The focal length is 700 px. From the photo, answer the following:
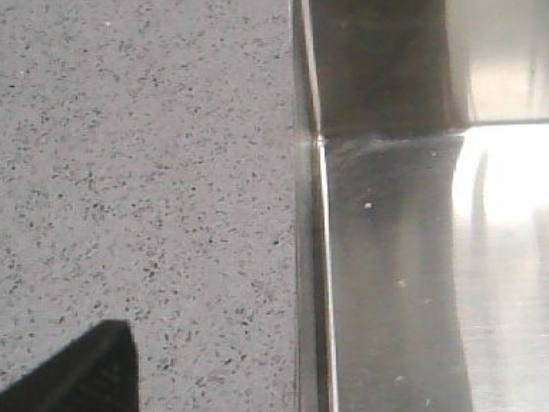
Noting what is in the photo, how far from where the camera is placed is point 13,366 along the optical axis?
11.55 inches

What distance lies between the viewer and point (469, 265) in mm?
540

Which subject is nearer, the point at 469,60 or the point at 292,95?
the point at 292,95

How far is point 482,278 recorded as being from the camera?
0.54 m

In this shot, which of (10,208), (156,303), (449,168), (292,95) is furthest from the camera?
(449,168)

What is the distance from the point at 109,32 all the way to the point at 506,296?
33.8 cm

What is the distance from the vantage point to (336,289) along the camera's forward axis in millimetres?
532

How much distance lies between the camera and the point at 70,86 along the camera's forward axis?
0.37 m

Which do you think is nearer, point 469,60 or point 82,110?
point 82,110

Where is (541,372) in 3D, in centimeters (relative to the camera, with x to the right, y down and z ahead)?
(18.8, 11.7, 49.1)

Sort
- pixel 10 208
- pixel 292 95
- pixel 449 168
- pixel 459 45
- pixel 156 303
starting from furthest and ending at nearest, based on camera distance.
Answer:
pixel 449 168 → pixel 459 45 → pixel 292 95 → pixel 10 208 → pixel 156 303

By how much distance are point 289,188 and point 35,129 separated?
13.2cm

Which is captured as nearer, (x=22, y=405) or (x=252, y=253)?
(x=22, y=405)

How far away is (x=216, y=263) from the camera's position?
31.1 centimetres

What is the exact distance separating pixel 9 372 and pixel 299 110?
0.585ft

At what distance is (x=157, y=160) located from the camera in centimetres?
34.4

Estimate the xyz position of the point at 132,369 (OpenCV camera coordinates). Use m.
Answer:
(-0.022, 0.026, 0.114)

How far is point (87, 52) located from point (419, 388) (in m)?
0.32

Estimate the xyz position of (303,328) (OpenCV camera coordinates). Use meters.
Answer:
(0.013, 0.054, 0.312)

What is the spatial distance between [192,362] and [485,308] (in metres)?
0.30

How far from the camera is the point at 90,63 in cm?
38.2

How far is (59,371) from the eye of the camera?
0.315 ft

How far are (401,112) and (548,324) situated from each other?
20.6 cm
